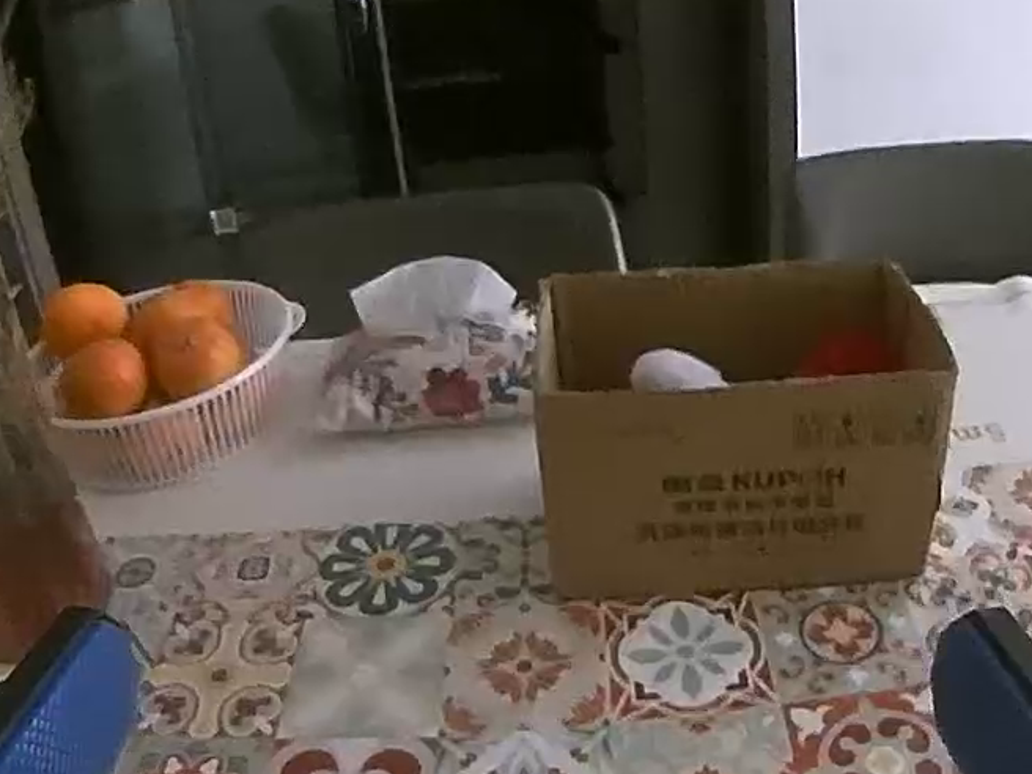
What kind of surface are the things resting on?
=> A white table partly covered with a patterned cloth or mat
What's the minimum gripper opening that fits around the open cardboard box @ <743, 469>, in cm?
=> 23.2 centimetres
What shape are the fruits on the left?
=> Round
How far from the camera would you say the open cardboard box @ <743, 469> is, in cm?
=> 52.2 centimetres
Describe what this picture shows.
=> A table with a patterned covering holds a basket of orange fruit, a floral packet with white tissue sticking out, and an open cardboard box with a white object and a red object inside, while two blue gripper fingers show at the bottom corners.
